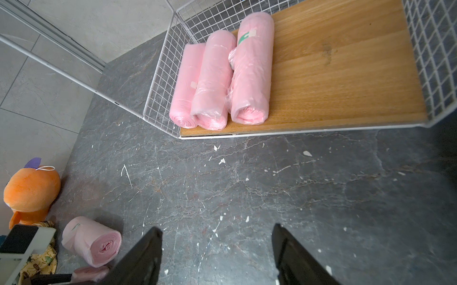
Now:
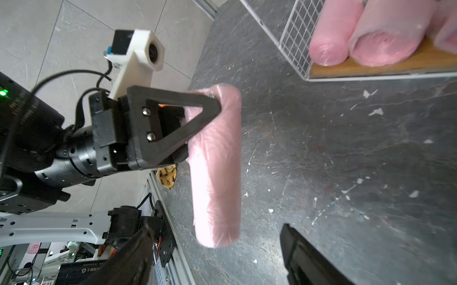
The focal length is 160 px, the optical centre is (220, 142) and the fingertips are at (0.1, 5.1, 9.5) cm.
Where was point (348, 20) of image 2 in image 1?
[189, 99]
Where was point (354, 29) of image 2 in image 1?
[191, 108]
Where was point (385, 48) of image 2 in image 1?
[214, 120]
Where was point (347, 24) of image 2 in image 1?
[187, 102]
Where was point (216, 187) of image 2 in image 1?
out of view
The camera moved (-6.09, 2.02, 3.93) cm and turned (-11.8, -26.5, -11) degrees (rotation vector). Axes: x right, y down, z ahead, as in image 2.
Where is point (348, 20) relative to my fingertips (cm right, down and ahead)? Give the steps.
Same point in image 1: (189, 99)
Lens distortion: small
Corrected for the turn = (189, 99) rotated by (11.8, 26.5, 11) degrees = (278, 60)
Parallax in x = 278 - 348 = -70 px
Pixels from centre = 278 - 220 = 58 px
Depth = (focal length × move right - pixels from centre × move ahead) / parallax = (160 × (-6.09) - 58 × 3.93) / (-70) = (-974.4 - 227.94) / (-70) = -1202.34 / (-70) = 17.2 cm
Right of the camera ≈ 13.9 cm
Down from the camera ≈ -12.4 cm
Offset = (right, down, depth) - fingertips = (13.9, -12.4, 17.2) - (0.1, 5.1, 9.5) = (13.8, -17.5, 7.7) cm
If I closed now, would that point be between the fingertips? no
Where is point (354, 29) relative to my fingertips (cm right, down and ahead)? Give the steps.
Same point in image 1: (191, 108)
Lens distortion: small
Corrected for the turn = (191, 108) rotated by (11.8, 26.5, 11) degrees = (279, 71)
Parallax in x = 279 - 354 = -75 px
Pixels from centre = 279 - 220 = 59 px
Depth = (focal length × move right - pixels from centre × move ahead) / parallax = (160 × (-6.09) - 59 × 3.93) / (-75) = (-974.4 - 231.87) / (-75) = -1206.27 / (-75) = 16.1 cm
Right of the camera ≈ 13.6 cm
Down from the camera ≈ -10.7 cm
Offset = (right, down, depth) - fingertips = (13.6, -10.7, 16.1) - (0.1, 5.1, 9.5) = (13.5, -15.8, 6.6) cm
If I closed now, would that point be between the fingertips? no
